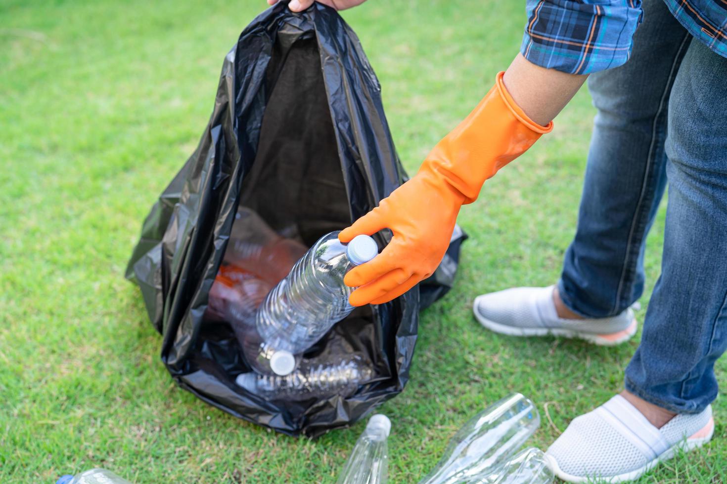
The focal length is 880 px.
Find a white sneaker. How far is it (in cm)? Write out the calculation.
Pixel: (545, 318)
Opposite edges: (474, 304), (635, 332)
Size in pixels = sqrt((635 - 474)**2 + (332 - 304)**2) = 163 px
True size ~ 21.6 cm
Depth = focal length * true size / size in pixels = 880 * 21.6 / 163 = 116.6 cm
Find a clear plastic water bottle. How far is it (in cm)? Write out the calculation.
Pixel: (305, 304)
Opposite edges: (254, 369), (359, 236)
Size in pixels = sqrt((359 - 254)**2 + (369 - 236)**2) = 169 px
True size ~ 20.3 cm
Depth = focal length * true size / size in pixels = 880 * 20.3 / 169 = 105.7 cm
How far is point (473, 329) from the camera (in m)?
1.176
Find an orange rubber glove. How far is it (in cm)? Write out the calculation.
Pixel: (438, 196)
Opposite edges: (351, 303), (515, 103)
Size in pixels = sqrt((515 - 351)**2 + (303 - 103)**2) = 259 px
True size ~ 25.1 cm
Depth = focal length * true size / size in pixels = 880 * 25.1 / 259 = 85.3 cm
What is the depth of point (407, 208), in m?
0.851
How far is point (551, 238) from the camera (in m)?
1.348
